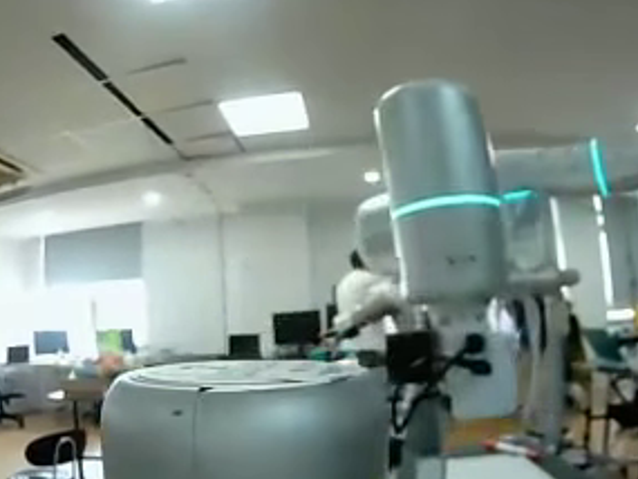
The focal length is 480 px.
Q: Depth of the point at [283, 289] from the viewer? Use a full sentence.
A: In this image, the depth of the point at [283, 289] is roughly 5.05m.
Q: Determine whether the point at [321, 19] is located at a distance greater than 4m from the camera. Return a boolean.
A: False
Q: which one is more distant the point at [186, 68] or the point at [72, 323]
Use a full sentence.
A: Depth comparison of the point at [186, 68] and the point at [72, 323]: the farther is the point at [72, 323].
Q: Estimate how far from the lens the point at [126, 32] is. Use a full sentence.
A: From where the picture was taken, the point at [126, 32] is about 2.28m away.
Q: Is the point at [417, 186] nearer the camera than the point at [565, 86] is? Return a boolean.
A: True
